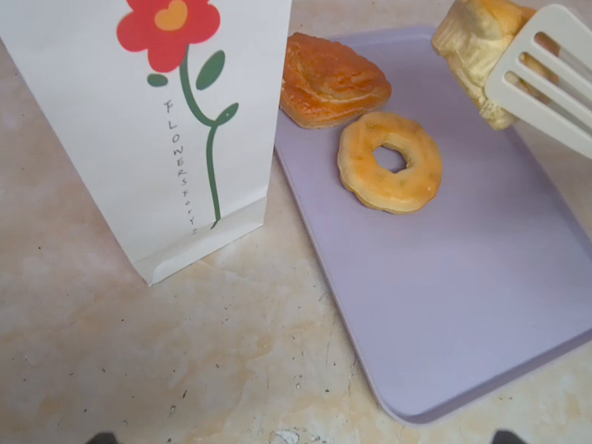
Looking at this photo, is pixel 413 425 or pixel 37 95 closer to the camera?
pixel 37 95

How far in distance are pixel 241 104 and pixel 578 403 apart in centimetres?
34.5

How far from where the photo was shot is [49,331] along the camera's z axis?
27.5 cm

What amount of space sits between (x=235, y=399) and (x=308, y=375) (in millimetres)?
57

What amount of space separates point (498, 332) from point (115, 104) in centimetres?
32.5

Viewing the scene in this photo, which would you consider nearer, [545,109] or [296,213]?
[545,109]

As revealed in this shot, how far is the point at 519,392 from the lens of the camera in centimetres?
30.1

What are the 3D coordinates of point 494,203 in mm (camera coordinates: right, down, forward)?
(202, -17, 382)

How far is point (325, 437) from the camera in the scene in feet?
0.877

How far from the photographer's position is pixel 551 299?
1.116 ft

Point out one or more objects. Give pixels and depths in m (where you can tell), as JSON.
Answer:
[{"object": "flaky brown pastry", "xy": [331, 82], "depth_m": 0.367}, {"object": "ring doughnut", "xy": [390, 160]}, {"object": "white paper bag", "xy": [131, 82], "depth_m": 0.154}, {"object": "croissant", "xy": [477, 41], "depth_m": 0.212}, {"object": "lilac tray", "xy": [485, 287], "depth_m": 0.337}]

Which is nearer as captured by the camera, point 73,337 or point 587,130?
point 587,130

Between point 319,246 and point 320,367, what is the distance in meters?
0.096

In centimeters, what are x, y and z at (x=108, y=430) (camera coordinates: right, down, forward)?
(-12.6, 13.2, 25.2)

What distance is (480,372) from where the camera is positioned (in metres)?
0.301

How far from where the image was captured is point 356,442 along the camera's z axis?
26.8 cm

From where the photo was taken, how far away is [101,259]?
305mm

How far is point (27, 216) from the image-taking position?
0.313 m
